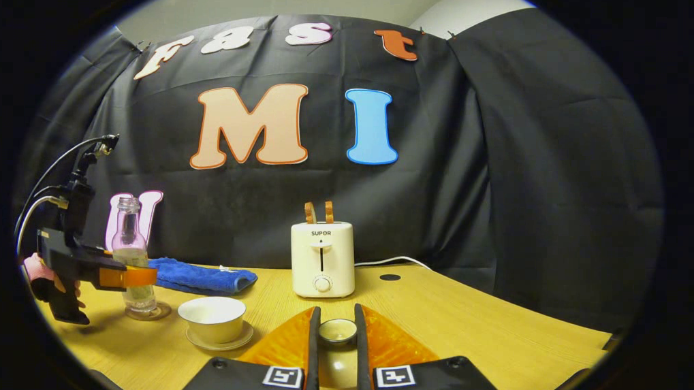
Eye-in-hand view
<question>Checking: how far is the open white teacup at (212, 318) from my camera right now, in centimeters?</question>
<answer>20.0 cm</answer>
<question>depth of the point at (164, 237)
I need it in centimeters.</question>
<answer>55.8 cm</answer>
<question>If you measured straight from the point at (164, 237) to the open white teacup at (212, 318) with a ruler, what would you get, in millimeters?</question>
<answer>587 mm</answer>
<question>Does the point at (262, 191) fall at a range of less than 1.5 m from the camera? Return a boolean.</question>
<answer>True</answer>
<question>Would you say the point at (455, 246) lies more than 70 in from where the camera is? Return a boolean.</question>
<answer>False</answer>
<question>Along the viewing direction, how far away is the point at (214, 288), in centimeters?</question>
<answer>35.5 cm</answer>
